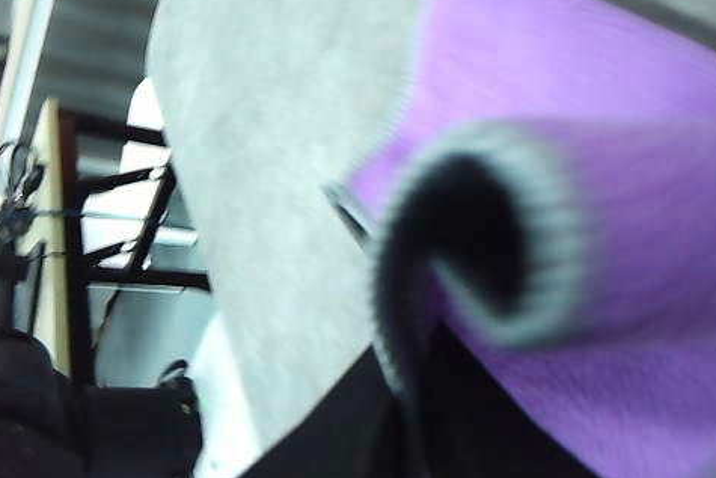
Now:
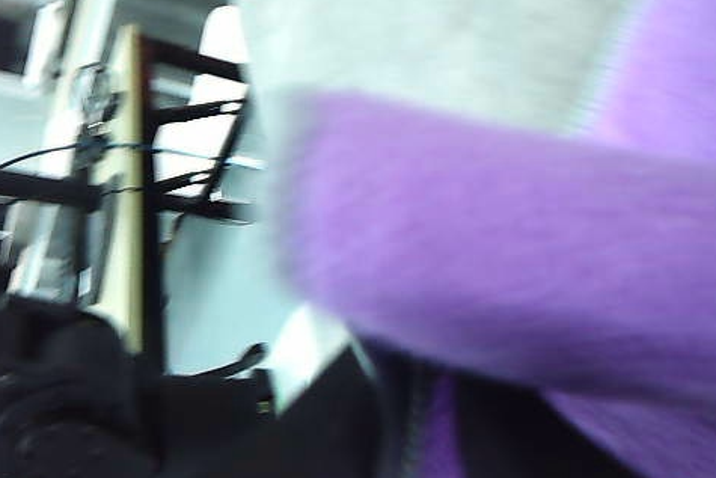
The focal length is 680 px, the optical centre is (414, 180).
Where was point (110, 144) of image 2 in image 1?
[35, 213]
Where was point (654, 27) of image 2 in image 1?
[438, 11]
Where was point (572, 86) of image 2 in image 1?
[406, 74]
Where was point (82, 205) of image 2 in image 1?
[9, 277]
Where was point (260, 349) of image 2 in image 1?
[182, 364]
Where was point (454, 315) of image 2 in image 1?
moved
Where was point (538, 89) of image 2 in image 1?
[385, 82]
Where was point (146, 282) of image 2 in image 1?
[75, 344]
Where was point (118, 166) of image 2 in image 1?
[42, 233]
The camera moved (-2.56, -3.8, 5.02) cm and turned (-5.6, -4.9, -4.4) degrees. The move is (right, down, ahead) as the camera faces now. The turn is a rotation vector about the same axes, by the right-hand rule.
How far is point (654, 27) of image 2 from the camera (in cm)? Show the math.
In image 1: (438, 11)
Lens distortion: small
Without the rotation = (438, 11) rotated by (5.6, 4.9, 4.4) degrees = (514, -58)
Shift in x = 514 - 654 = -140 px
Pixels from centre = 514 - 414 = 100 px
Depth = (focal length * move right - pixels from centre * move ahead) / shift = (680 * (-2.56) - 100 * 5.02) / (-140) = (-1740.8 - 502) / (-140) = -2242.8 / (-140) = 16.0 cm
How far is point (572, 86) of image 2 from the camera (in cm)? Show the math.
In image 1: (406, 74)
Lens distortion: small
Without the rotation = (406, 74) rotated by (5.6, 4.9, 4.4) degrees = (476, 6)
Shift in x = 476 - 572 = -96 px
Pixels from centre = 476 - 414 = 62 px
Depth = (focal length * move right - pixels from centre * move ahead) / shift = (680 * (-2.56) - 62 * 5.02) / (-96) = (-1740.8 - 311.24) / (-96) = -2052.04 / (-96) = 21.4 cm
